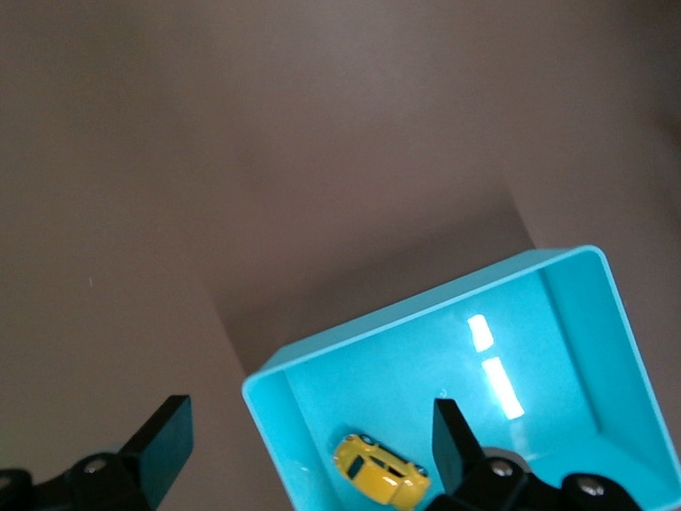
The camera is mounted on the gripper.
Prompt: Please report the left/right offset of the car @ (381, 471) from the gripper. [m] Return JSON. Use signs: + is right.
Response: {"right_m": 0.051}

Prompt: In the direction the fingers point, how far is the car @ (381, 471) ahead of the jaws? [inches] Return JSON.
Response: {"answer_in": 8.7}

